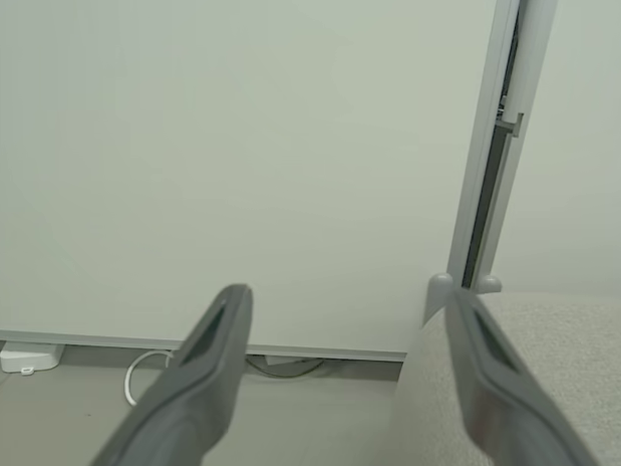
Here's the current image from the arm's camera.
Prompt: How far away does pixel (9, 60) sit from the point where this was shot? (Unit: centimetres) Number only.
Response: 70.2

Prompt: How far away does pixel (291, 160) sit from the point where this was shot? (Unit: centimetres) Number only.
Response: 72.9

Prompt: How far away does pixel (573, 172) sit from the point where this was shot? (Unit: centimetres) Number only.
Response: 70.5

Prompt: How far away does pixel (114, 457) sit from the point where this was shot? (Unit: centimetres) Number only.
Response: 6.7

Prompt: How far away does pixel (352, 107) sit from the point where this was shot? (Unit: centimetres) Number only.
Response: 69.5

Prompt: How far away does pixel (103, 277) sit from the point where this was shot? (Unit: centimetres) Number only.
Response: 81.9

